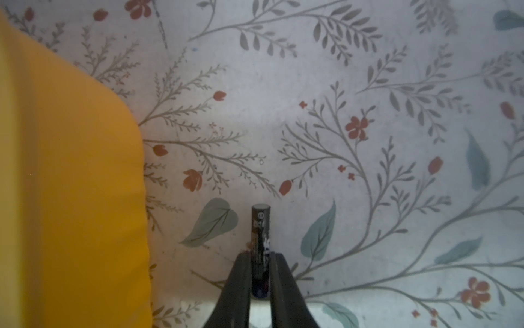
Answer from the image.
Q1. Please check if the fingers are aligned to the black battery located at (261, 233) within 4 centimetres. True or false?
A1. True

